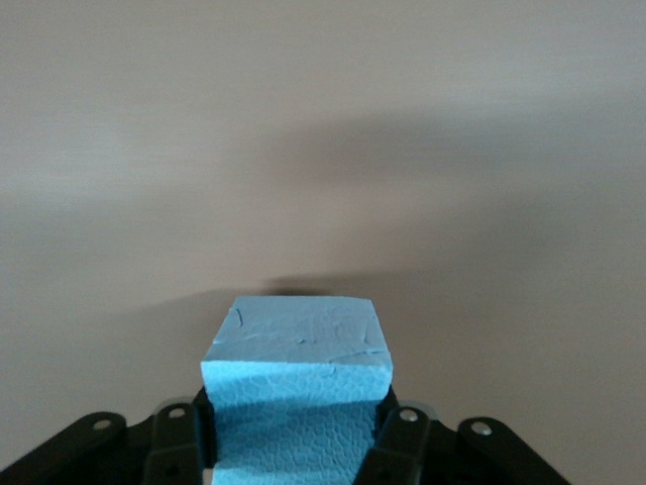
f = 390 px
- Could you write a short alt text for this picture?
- A black robotic gripper holds a light blue block above a plain, softly shiny grey surface.
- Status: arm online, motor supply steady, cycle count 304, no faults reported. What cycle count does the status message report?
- The reported cycle count is 304 cycles.
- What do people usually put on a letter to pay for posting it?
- A postage stamp
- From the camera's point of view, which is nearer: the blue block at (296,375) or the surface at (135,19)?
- the blue block at (296,375)
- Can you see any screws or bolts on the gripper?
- Yes, there are round metal fasteners on its black parts.
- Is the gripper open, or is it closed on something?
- The gripper is closed around an object.
